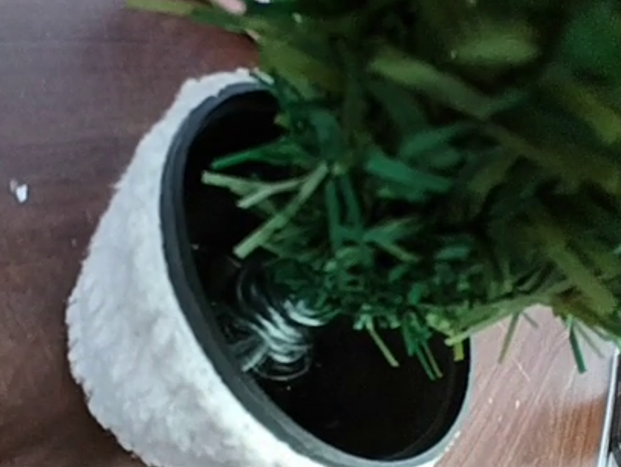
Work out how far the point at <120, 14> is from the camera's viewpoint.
20.3 centimetres
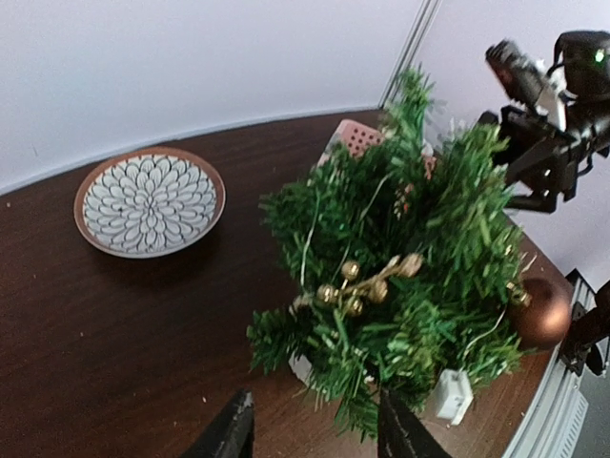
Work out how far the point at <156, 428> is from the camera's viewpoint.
24.3 centimetres
